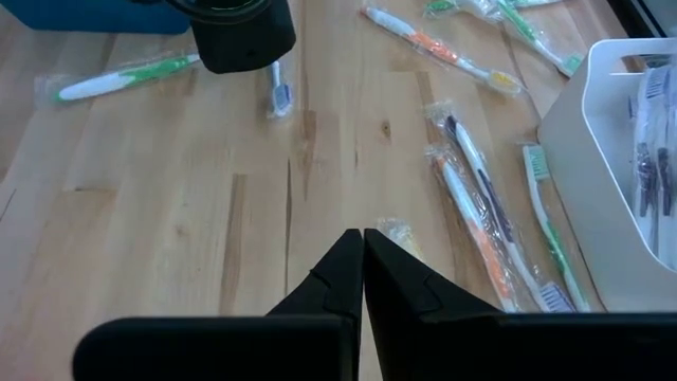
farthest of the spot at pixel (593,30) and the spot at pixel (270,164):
The spot at pixel (593,30)
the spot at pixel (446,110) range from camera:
0.31 m
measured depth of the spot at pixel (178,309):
0.23 m
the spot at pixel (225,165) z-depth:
0.28 m
